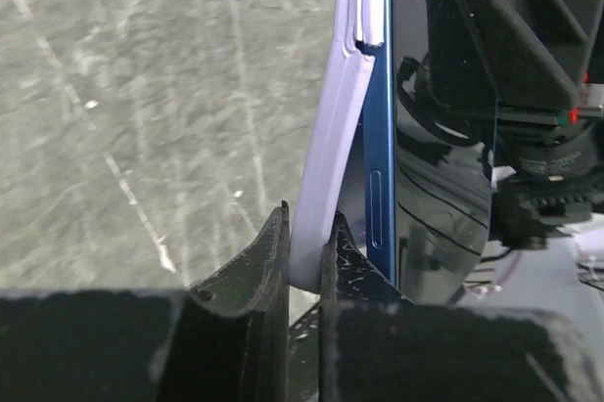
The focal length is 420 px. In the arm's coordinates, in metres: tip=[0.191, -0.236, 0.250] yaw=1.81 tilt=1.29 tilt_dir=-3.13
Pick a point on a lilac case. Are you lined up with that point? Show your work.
Lilac case: at (332, 128)
Where the gripper would land if it went straight down: (312, 219)
Error right in the picture ≈ -0.022 m, ignoring height (the point only appears right of the landing spot because of the viewpoint)
Error up in the picture ≈ 0.015 m
Picture right, in the arm's axes = (cos(yaw), sin(yaw)) = (cos(1.81), sin(1.81)) = (-0.237, 0.972)
Picture up, in the arm's axes = (-sin(yaw), cos(yaw)) = (-0.972, -0.237)
Move = error right × picture right + error up × picture up = -0.022 × (-0.237, 0.972) + 0.015 × (-0.972, -0.237) = (-0.009, -0.025) m
Goal = tip + move = (0.191, -0.236) + (-0.009, -0.025) = (0.182, -0.261) m
Length of the move = √((-0.009)² + (-0.025)²) = 0.027 m
Lined up (within 0.02 m)? 0.027 ≥ 0.02, so no
